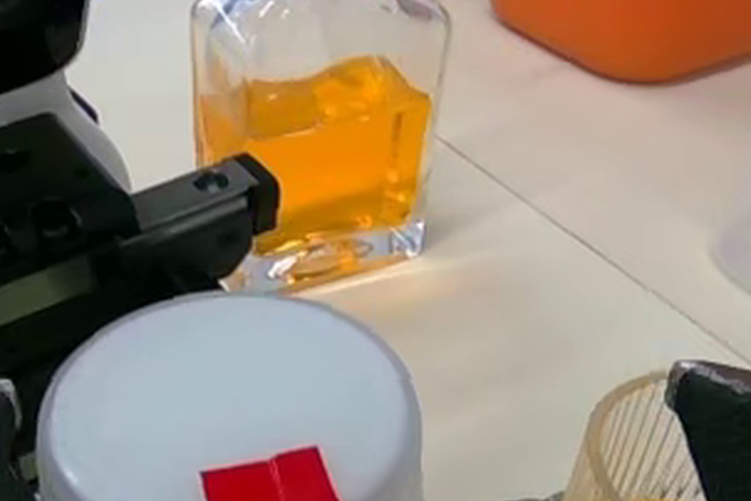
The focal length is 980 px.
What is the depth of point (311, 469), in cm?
8.0
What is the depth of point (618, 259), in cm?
44.9
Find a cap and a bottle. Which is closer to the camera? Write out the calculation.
Cap: pixel (229, 437), depth ≈ 8.4 cm
Bottle: pixel (316, 60), depth ≈ 37.0 cm
Comparison: 8.4 < 37.0
Closer: cap
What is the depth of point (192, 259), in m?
0.16
